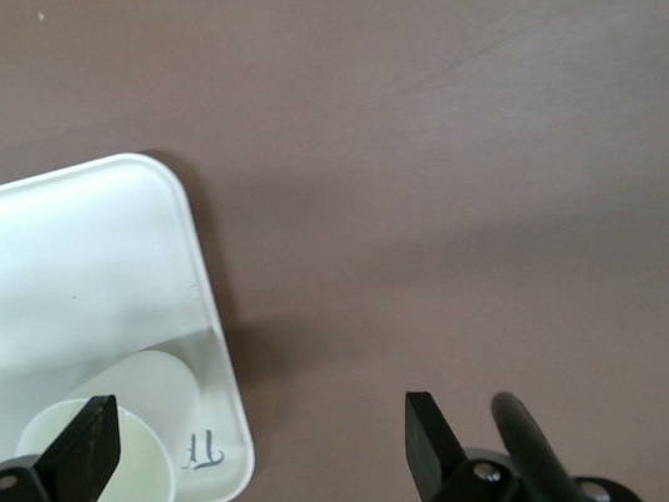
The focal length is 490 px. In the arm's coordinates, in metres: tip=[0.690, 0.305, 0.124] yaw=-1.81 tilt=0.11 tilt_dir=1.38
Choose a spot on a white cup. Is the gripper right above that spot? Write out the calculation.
White cup: at (155, 385)
Where the gripper would land: (297, 298)
Error right in the image ≈ -0.071 m
Error up in the image ≈ -0.036 m
Image right, in the arm's axes = (cos(yaw), sin(yaw)) = (cos(-1.81), sin(-1.81)) = (-0.237, -0.972)
Image up, in the arm's axes = (-sin(yaw), cos(yaw)) = (0.972, -0.237)
Move = error right × image right + error up × image up = -0.071 × (-0.237, -0.972) + (-0.036) × (0.972, -0.237) = (-0.018, 0.078) m
New position = tip + move = (0.690, 0.305) + (-0.018, 0.078) = (0.672, 0.383) m
Distance to move = √((-0.018)² + 0.078²) = 0.080 m
Lined up (within 0.02 m)? 0.080 ≥ 0.02, so no
